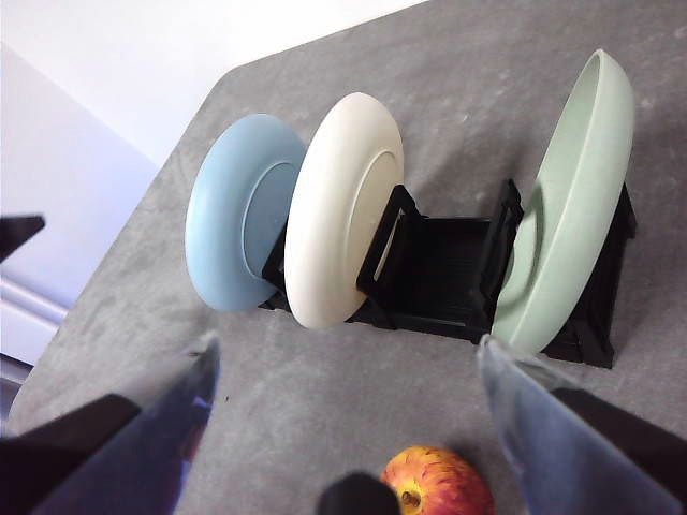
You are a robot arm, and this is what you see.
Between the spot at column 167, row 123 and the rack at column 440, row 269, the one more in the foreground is the rack at column 440, row 269.
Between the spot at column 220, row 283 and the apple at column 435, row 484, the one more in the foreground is the apple at column 435, row 484.
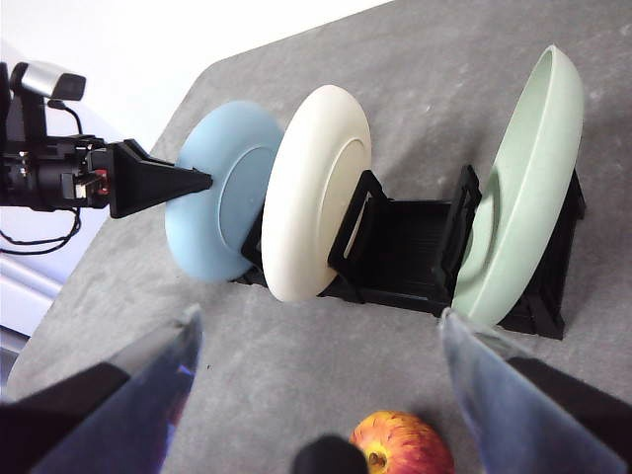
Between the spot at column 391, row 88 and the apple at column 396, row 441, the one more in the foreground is the apple at column 396, row 441.
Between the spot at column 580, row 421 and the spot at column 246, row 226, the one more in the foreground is the spot at column 580, row 421.
